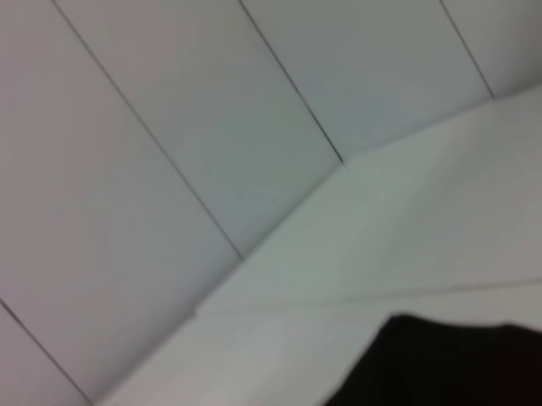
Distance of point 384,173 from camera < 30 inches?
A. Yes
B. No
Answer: B
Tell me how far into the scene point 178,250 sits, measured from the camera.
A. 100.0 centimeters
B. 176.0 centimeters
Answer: A
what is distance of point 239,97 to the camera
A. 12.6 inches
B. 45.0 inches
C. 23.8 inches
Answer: B
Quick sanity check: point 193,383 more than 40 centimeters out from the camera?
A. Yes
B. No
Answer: A
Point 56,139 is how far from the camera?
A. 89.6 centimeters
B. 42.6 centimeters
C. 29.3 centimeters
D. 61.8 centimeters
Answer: A
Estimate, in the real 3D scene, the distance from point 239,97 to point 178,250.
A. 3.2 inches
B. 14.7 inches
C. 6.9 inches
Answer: B
